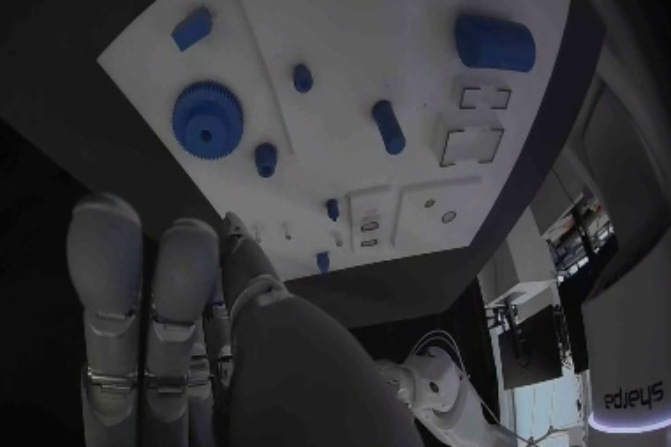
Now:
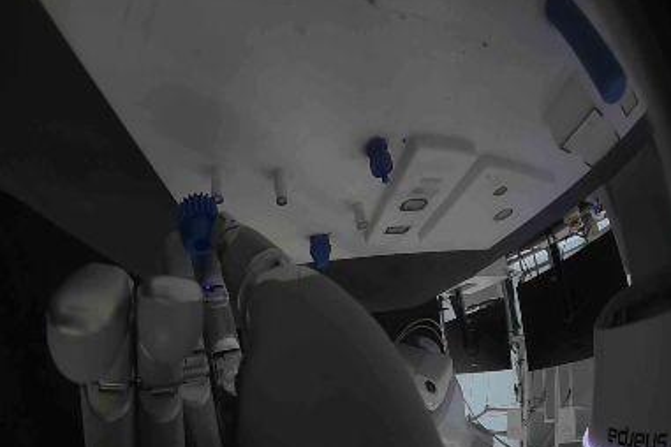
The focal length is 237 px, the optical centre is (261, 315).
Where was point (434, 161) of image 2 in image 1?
[363, 201]
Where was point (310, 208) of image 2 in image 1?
[309, 238]
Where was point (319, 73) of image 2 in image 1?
[289, 183]
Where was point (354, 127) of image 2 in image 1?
[314, 198]
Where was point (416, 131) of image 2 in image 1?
[347, 189]
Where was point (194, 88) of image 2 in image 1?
[241, 197]
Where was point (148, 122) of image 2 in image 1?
[223, 209]
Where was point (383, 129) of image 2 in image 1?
[329, 194]
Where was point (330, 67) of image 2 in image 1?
[292, 180]
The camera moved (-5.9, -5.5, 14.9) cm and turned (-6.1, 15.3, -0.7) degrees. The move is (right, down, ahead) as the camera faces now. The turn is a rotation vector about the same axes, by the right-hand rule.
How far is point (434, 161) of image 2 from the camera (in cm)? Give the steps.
Match in image 1: (363, 201)
Lens distortion: too large to triangulate
Depth by eye ≈ 11.7 cm
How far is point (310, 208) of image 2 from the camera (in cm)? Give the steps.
Match in image 1: (309, 238)
Lens distortion: too large to triangulate
Depth by eye ≈ 18.3 cm
